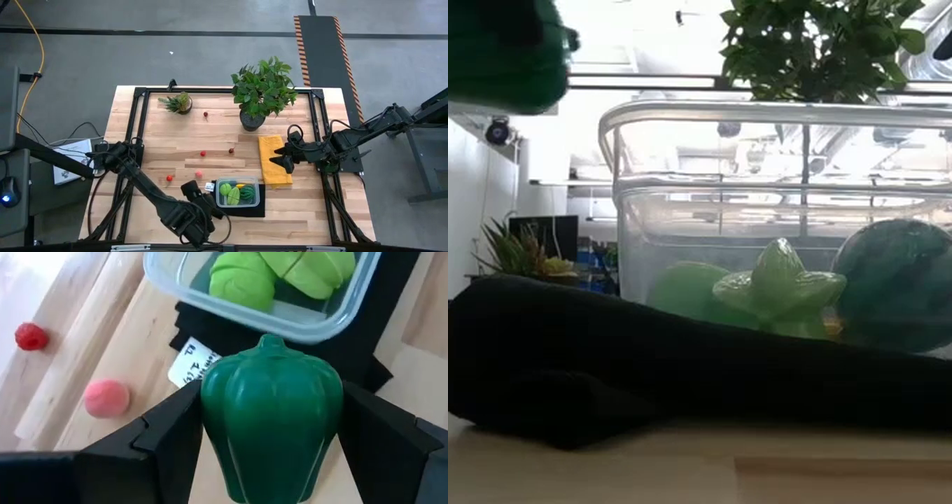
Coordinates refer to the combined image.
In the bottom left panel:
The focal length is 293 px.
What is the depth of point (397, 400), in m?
0.21
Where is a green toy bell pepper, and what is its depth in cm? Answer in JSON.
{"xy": [267, 415], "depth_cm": 8.2}
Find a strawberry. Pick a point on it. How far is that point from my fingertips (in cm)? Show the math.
Where the fingertips would meet: pixel (274, 395), depth: about 11.0 cm
Strawberry: pixel (31, 337), depth: about 25.3 cm
Forward = object depth - fingertip depth = 25.3 - 11.0 = 14.3 cm
Right of the fingertips: about -19.9 cm
Down from the fingertips: about -2.6 cm
Distance = sqrt(forward^2 + right^2 + down^2) = sqrt(14.3^2 + (-19.9)^2 + (-2.6)^2) = 24.6 cm
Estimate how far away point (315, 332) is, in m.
0.14
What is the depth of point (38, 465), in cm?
3.4
